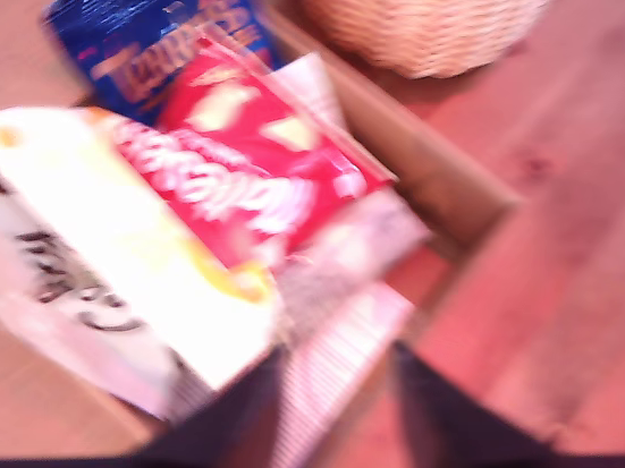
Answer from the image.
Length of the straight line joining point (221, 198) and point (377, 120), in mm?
roughly 121 millimetres

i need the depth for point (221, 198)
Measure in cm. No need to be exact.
Maybe 23 centimetres.

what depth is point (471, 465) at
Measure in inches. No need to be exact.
Its depth is about 3 inches.

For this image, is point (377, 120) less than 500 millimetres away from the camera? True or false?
true

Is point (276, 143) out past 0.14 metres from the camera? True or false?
true

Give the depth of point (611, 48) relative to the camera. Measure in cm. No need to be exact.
It's roughly 42 centimetres from the lens.

